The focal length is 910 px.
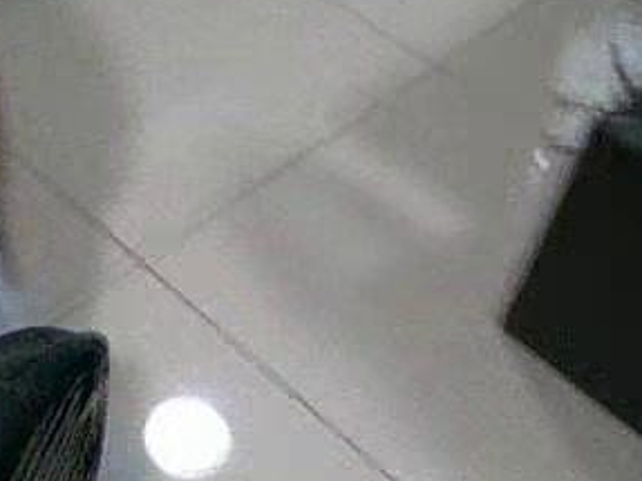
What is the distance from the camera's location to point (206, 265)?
1028 mm

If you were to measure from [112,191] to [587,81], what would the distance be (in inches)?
25.97

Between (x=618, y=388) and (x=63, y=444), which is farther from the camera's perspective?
(x=618, y=388)

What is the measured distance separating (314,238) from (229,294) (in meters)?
0.128

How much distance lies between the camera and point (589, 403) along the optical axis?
0.953 metres

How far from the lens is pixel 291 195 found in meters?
1.110

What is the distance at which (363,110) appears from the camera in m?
1.220

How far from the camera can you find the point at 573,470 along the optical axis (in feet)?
2.956

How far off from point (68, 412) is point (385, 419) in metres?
0.857

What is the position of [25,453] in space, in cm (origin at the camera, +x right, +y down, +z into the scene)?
(-2.3, 1.7, 7.1)

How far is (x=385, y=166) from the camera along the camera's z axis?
115.7 cm

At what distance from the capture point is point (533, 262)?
2.995 feet

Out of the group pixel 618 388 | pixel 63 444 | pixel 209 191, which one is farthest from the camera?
pixel 209 191

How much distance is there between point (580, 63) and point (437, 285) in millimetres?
462

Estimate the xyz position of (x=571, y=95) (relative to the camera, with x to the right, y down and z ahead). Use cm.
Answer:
(34.2, -19.7, 126.2)

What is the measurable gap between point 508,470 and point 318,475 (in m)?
0.189

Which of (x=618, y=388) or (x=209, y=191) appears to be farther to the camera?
(x=209, y=191)

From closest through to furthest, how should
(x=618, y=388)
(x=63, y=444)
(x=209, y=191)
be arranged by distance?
1. (x=63, y=444)
2. (x=618, y=388)
3. (x=209, y=191)

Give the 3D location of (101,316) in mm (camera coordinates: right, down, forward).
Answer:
(-234, 82, 970)

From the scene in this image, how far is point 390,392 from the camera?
94.2 centimetres

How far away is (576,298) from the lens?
895mm

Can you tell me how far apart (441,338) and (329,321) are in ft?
0.403
